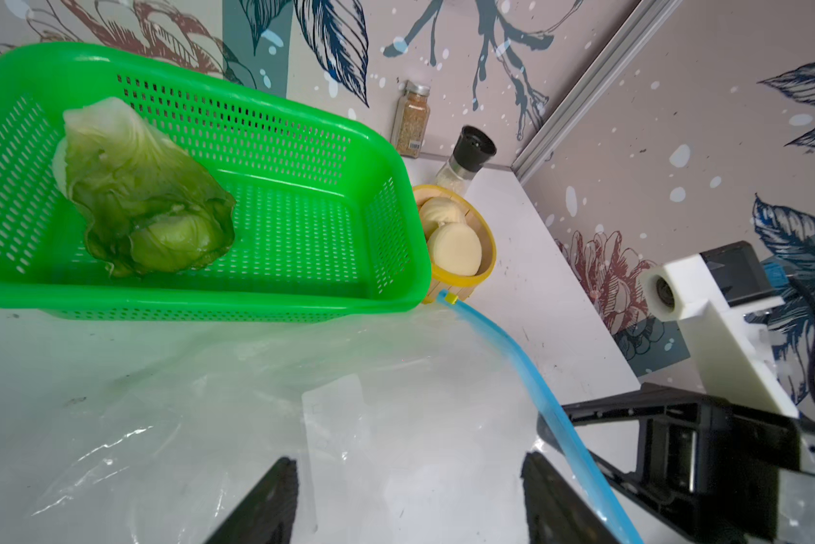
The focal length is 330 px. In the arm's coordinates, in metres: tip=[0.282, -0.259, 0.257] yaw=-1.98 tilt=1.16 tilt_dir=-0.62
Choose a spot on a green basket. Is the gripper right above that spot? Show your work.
Green basket: pixel (328, 252)
Where the gripper would land: (279, 518)
Gap right in the picture ≈ 0.001 m
Gap up in the picture ≈ 0.271 m
Picture right, in the arm's axes = (cos(yaw), sin(yaw)) = (cos(-1.98), sin(-1.98)) = (-0.398, -0.917)
Picture up, in the arm's axes = (-sin(yaw), cos(yaw)) = (0.917, -0.398)
Move = gap right × picture right + gap up × picture up = 0.001 × (-0.398, -0.917) + 0.271 × (0.917, -0.398) = (0.248, -0.109) m
Goal = tip + move = (0.282, -0.259) + (0.248, -0.109) = (0.530, -0.368) m
Length of the move = √(0.248² + (-0.109)²) = 0.271 m
Lined up (within 0.02 m)? 0.271 ≥ 0.02, so no
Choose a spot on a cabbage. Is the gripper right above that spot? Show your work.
Cabbage: pixel (154, 206)
Where the gripper would land: (279, 518)
Gap right in the picture ≈ -0.154 m
Gap up in the picture ≈ 0.188 m
Picture right, in the arm's axes = (cos(yaw), sin(yaw)) = (cos(-1.98), sin(-1.98)) = (-0.398, -0.917)
Picture up, in the arm's axes = (-sin(yaw), cos(yaw)) = (0.917, -0.398)
Move = gap right × picture right + gap up × picture up = -0.154 × (-0.398, -0.917) + 0.188 × (0.917, -0.398) = (0.234, 0.066) m
Goal = tip + move = (0.282, -0.259) + (0.234, 0.066) = (0.516, -0.193) m
Length of the move = √(0.234² + 0.066²) = 0.243 m
Lined up (within 0.02 m)? 0.243 ≥ 0.02, so no
